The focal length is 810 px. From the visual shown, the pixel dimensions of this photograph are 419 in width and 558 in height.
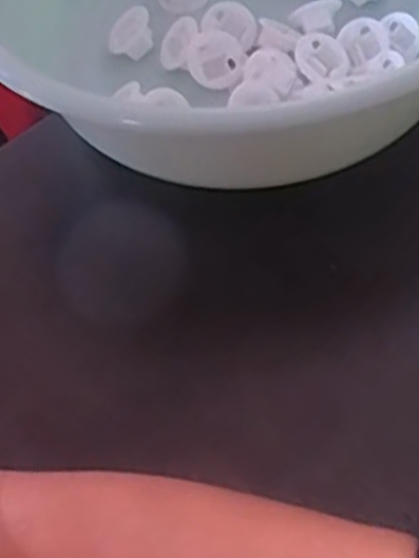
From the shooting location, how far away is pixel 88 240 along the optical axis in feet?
1.39

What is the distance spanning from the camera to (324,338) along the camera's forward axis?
1.227 feet

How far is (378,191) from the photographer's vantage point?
41.7cm

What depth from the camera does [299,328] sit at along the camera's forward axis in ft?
1.25

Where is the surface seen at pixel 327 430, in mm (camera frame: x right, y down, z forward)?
(50, 64, 341)

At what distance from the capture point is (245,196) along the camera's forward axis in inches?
16.73

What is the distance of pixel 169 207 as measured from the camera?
0.43m

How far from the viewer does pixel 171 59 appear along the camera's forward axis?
1.604ft

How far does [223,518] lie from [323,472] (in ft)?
0.25

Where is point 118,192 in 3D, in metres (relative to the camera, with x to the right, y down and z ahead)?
(-0.048, -0.046, 0.438)

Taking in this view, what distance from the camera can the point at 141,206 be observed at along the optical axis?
0.43 metres

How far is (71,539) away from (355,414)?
0.14 metres

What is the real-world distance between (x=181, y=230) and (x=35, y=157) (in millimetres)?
99

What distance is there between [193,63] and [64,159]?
9.6 centimetres

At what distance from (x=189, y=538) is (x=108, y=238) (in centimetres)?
19.7

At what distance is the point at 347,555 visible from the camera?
257 mm

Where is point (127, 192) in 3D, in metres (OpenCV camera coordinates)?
(-0.044, -0.046, 0.438)
